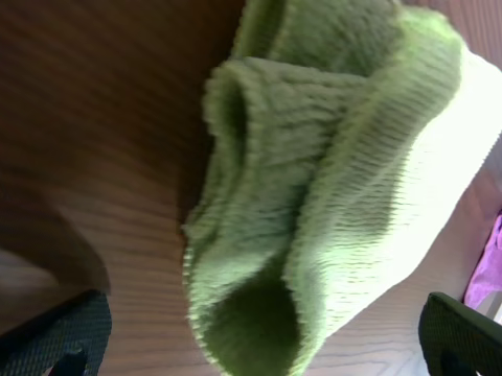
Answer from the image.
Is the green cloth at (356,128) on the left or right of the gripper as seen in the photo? Should be right.
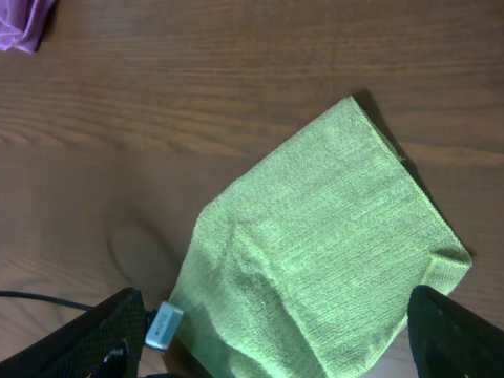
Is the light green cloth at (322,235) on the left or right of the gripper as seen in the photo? Should be right.
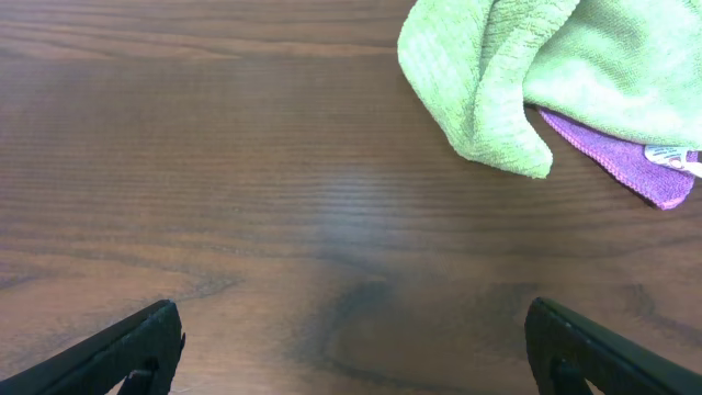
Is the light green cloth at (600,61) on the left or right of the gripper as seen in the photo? Should be right.
